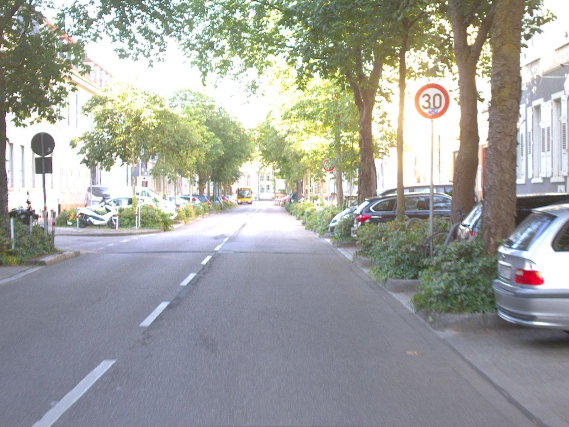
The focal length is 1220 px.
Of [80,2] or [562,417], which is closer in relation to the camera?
[562,417]

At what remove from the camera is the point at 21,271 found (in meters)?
24.2

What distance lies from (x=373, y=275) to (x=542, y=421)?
1501 centimetres

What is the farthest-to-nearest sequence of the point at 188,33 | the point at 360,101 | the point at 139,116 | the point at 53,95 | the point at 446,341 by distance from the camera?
the point at 139,116 → the point at 360,101 → the point at 188,33 → the point at 53,95 → the point at 446,341

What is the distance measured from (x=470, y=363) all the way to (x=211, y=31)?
79.8 feet

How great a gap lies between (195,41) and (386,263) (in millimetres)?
12196

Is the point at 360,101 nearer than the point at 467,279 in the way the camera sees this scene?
No

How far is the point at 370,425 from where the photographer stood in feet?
27.7

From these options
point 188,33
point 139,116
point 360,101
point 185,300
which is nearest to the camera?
point 185,300

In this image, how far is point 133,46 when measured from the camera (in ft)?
96.3

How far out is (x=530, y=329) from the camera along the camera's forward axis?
1134 centimetres

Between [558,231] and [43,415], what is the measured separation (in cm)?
519

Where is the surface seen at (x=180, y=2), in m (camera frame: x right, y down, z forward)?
(-2.67, -5.38, 31.21)

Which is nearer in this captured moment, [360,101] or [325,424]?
[325,424]

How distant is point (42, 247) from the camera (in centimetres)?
2785

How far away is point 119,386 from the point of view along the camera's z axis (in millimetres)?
9883

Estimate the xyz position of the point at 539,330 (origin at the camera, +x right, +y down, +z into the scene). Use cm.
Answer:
(234, 106, 1123)

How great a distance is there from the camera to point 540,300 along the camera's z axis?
11136mm

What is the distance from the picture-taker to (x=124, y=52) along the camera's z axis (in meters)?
29.3

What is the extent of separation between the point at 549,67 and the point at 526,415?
30.3 m

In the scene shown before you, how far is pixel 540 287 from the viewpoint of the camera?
36.2 feet

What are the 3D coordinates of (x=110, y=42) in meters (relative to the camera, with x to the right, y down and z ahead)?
(-4.35, -4.24, 30.36)

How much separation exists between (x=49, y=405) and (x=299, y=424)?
1882 millimetres
